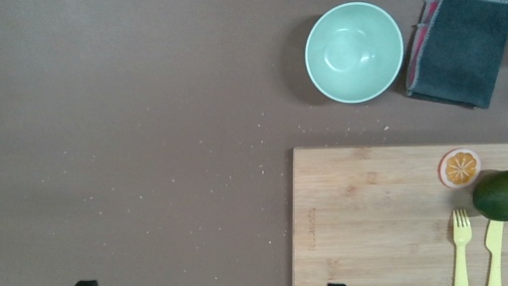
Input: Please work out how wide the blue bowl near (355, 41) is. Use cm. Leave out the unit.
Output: 11.7
